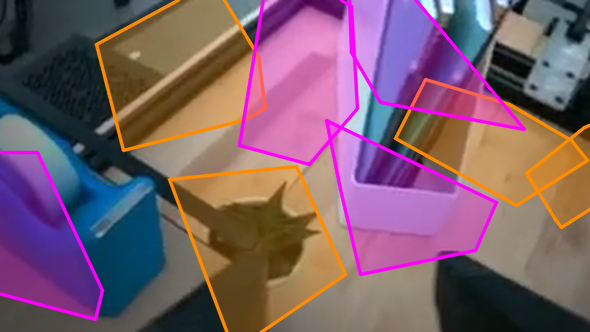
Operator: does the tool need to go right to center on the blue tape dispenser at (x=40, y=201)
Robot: no
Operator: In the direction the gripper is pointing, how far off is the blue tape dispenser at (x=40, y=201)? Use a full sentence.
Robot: In the gripper's forward direction, the gap from the tips to the blue tape dispenser at (x=40, y=201) measures 5.4 inches.
